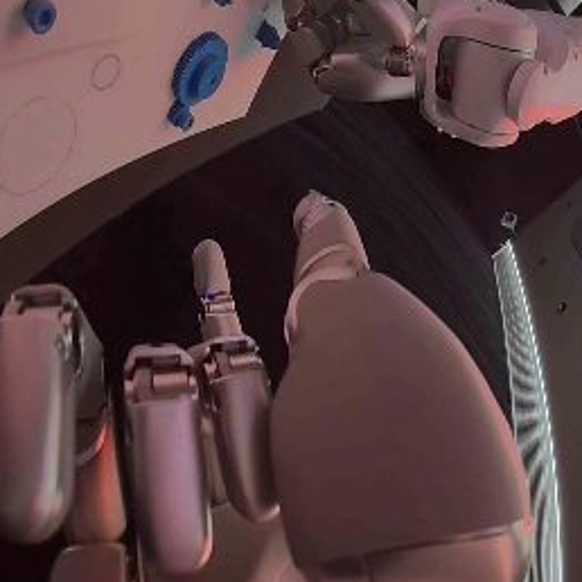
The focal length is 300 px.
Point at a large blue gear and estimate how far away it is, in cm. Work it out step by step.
Location: (197, 77)
Edge pixels: (183, 104), (218, 34)
Apparent size = sqrt((218 - 183)^2 + (104 - 34)^2) = 78 px
Actual size ≈ 6.0 cm
Distance = focal length * actual size / apparent size = 300 * 6.0 / 78 = 23.1 cm
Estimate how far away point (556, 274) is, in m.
1.588
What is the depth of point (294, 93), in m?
0.510
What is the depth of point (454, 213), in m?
2.199
